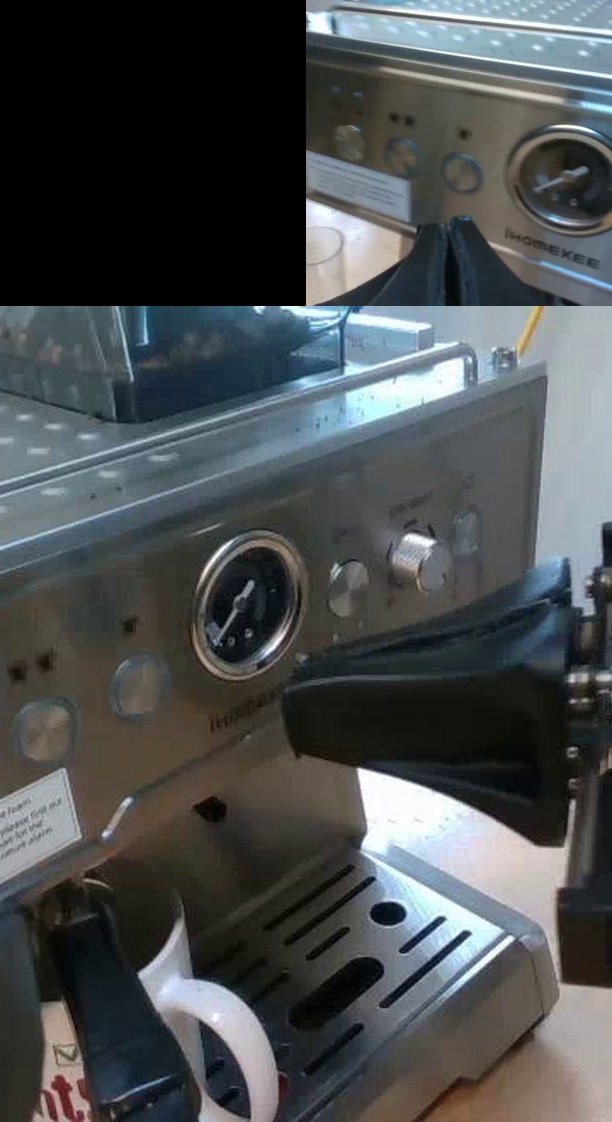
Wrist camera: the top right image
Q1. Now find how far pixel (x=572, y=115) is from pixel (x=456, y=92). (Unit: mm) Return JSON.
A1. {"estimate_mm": 45}

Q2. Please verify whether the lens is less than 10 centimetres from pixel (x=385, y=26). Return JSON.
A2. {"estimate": false}

